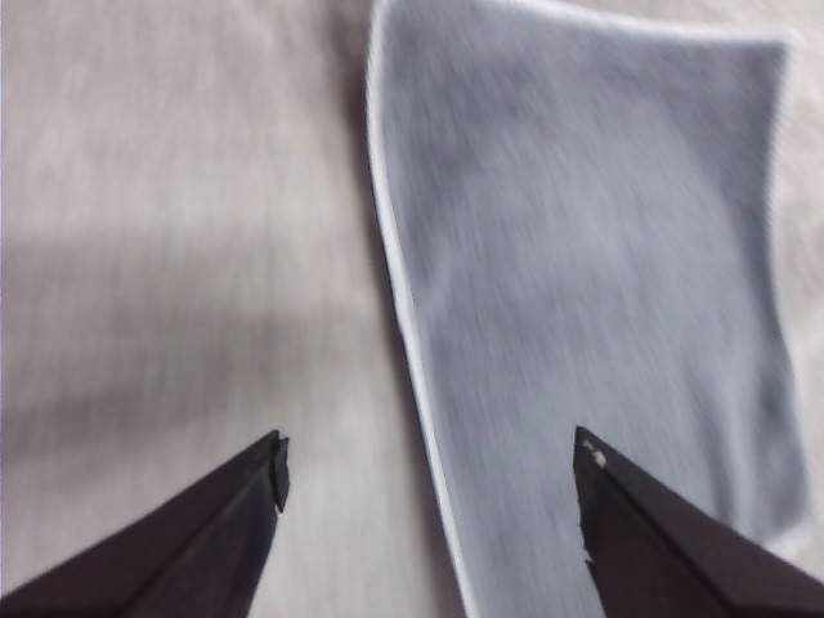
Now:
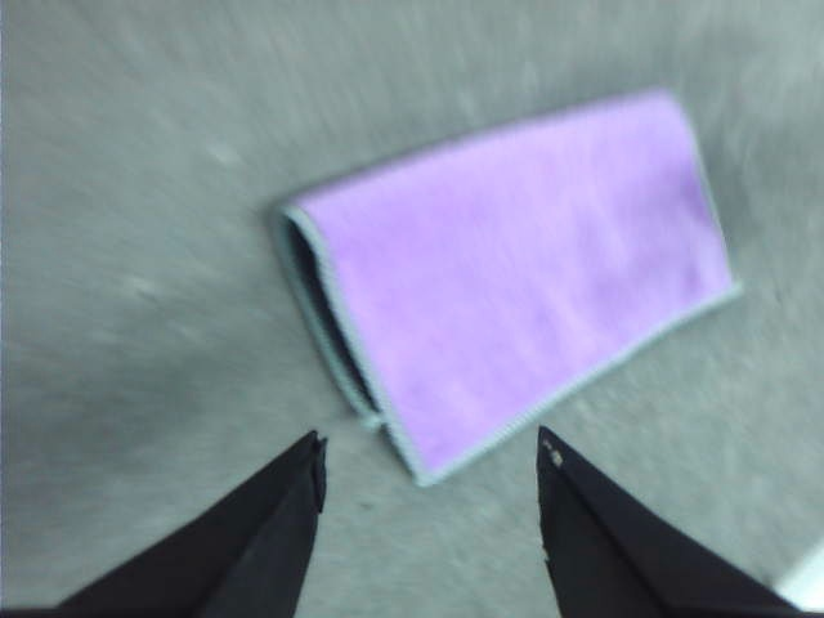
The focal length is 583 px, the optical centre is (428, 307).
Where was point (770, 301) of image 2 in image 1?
out of view
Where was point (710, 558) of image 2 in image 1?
on the gripper
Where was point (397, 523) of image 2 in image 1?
out of view
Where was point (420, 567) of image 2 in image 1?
out of view
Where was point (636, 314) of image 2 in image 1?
hidden
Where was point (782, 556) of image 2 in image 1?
out of view
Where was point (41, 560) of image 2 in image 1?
out of view
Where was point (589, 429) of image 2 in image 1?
out of view
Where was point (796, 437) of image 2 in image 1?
out of view
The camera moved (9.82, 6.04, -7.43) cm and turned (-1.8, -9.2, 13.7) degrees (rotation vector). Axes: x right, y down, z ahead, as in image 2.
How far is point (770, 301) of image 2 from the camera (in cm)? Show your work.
Same point in image 1: out of view, so can't triangulate
Estimated depth ~ 36.6 cm
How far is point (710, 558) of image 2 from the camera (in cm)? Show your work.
Same point in image 1: it moves with the camera, so can't triangulate
Estimated depth ~ 8.0 cm
